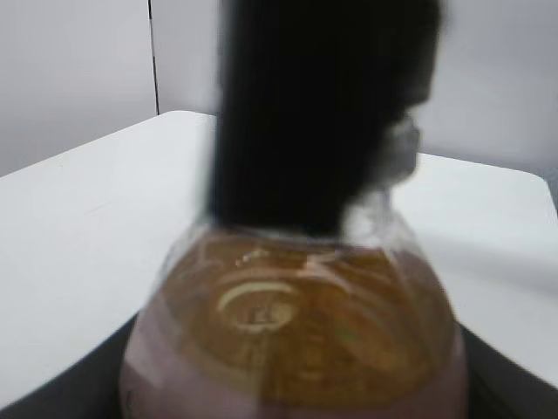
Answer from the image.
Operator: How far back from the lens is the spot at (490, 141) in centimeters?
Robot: About 59.7 cm from the camera.
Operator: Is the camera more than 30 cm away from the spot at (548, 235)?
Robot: Yes.
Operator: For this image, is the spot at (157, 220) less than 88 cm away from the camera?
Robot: Yes.
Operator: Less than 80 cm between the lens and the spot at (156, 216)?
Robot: Yes.
